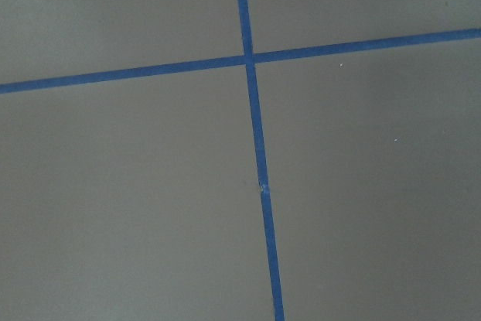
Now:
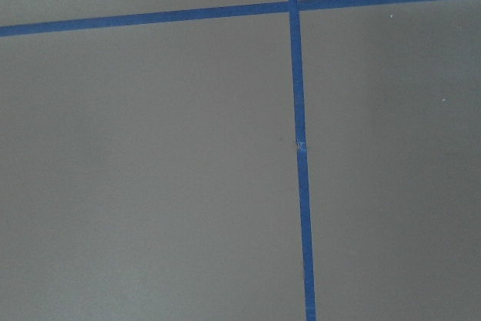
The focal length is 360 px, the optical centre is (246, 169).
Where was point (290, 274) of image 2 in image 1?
[261, 312]
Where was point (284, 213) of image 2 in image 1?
[251, 252]
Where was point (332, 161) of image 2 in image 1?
[294, 200]
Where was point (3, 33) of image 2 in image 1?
out of view
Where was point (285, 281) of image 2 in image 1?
[257, 318]
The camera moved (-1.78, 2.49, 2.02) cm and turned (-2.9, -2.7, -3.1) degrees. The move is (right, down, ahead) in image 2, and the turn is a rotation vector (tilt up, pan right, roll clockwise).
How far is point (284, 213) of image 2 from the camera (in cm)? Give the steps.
Same point in image 1: (251, 252)
Lens distortion: small
Without the rotation = (251, 252) rotated by (2.9, 2.7, 3.1) degrees = (264, 234)
Parallax in y = 234 - 213 = 21 px
Pixels from centre = 234 - 169 = 65 px
Depth = (focal length * move down - pixels from centre * move ahead) / parallax = (360 * 2.49 - 65 * 2.02) / 21 = (896.4 - 131.3) / 21 = 765.1 / 21 = 36.4 cm
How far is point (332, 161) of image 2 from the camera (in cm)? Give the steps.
Same point in image 1: (294, 200)
Lens distortion: small
Without the rotation = (294, 200) rotated by (2.9, 2.7, 3.1) degrees = (310, 185)
Parallax in y = 185 - 161 = 24 px
Pixels from centre = 185 - 169 = 16 px
Depth = (focal length * move down - pixels from centre * move ahead) / parallax = (360 * 2.49 - 16 * 2.02) / 24 = (896.4 - 32.32) / 24 = 864.08 / 24 = 36.0 cm
